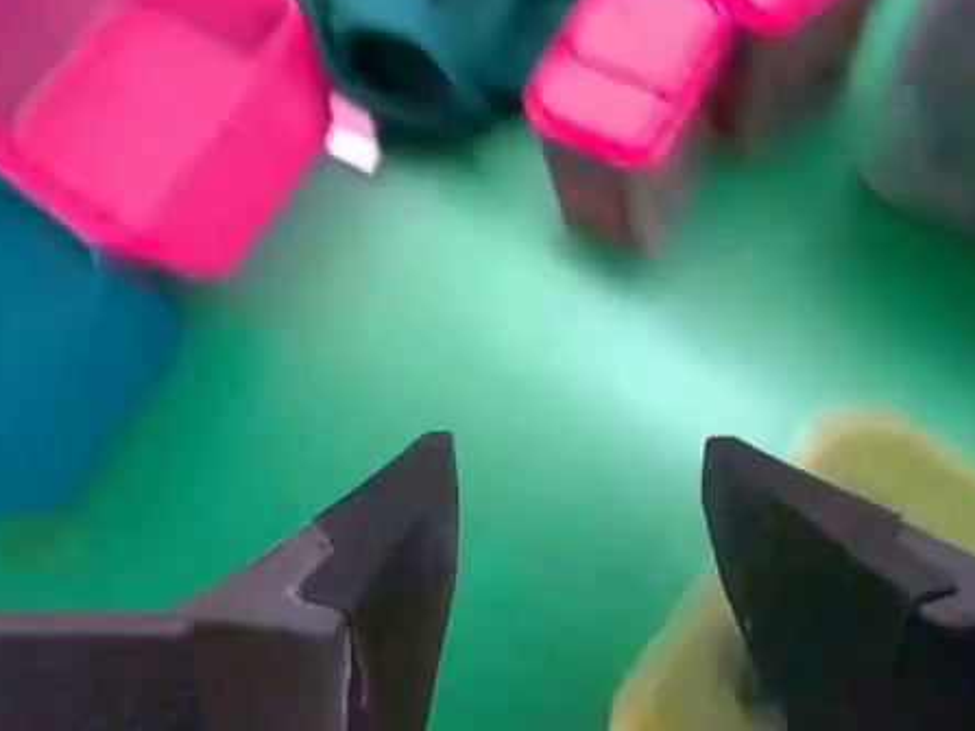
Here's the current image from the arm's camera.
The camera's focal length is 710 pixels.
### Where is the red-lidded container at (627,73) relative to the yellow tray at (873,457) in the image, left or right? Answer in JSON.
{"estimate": "left"}

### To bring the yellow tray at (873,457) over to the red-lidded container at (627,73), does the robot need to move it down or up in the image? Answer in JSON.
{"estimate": "up"}

